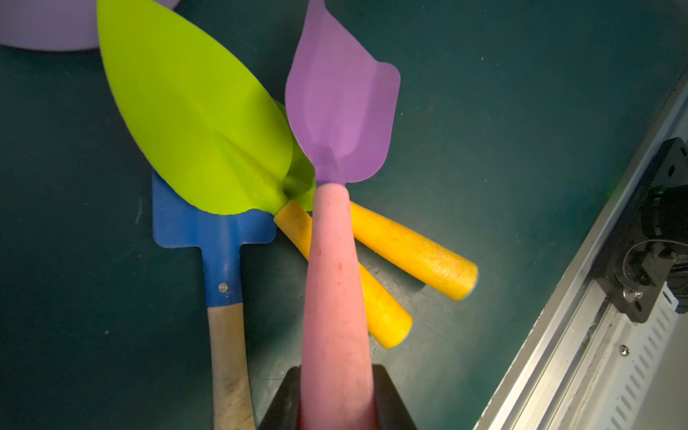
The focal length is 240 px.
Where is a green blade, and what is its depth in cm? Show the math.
Location: (209, 127)
Edges: (139, 145), (240, 63)
Apparent size = √((240 − 139)² + (145 − 63)²) = 130 px
Actual size ≈ 6.3 cm
Distance from the camera = focal length × actual size ÷ apparent size = 240 × 6.3 ÷ 130 = 11.6 cm
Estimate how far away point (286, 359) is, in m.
0.145
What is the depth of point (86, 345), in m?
0.121
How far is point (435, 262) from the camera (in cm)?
14.7
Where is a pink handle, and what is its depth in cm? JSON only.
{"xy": [338, 404], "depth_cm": 6.7}
